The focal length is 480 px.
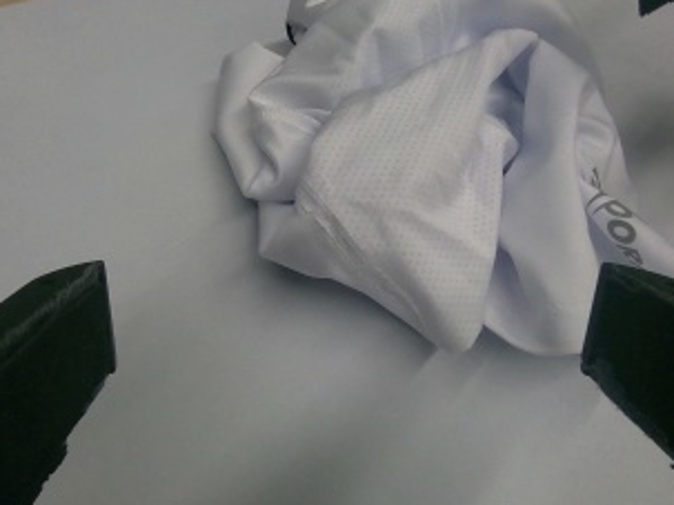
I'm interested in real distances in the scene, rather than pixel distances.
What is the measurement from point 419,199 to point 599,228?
8.5 cm

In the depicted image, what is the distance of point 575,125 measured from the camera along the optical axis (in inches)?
7.33

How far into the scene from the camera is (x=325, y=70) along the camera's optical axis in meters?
0.197

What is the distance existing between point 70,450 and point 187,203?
0.100 metres

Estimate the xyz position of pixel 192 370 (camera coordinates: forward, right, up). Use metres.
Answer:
(0.153, -0.047, -0.038)

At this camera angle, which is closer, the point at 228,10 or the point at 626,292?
the point at 626,292

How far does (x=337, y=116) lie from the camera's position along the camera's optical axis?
0.172m

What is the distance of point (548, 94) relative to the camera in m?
0.197

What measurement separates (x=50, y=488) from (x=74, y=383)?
0.076m

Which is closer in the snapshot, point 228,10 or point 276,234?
point 276,234

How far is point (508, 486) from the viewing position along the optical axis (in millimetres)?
149

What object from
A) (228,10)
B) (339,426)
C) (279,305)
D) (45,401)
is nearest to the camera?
(45,401)

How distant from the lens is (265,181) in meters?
0.182

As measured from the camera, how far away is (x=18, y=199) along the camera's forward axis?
0.182 metres

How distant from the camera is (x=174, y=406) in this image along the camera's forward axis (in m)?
0.145

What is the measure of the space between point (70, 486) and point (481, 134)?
0.572 ft

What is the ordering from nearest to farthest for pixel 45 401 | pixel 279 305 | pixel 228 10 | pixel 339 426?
pixel 45 401 < pixel 339 426 < pixel 279 305 < pixel 228 10

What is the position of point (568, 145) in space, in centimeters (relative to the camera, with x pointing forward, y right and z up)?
(18.0, 8.3, 3.9)

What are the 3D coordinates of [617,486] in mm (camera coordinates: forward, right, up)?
(156, 87, -73)

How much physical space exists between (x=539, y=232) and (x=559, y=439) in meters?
0.068

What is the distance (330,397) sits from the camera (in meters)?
0.156

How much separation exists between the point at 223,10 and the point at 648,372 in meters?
0.308
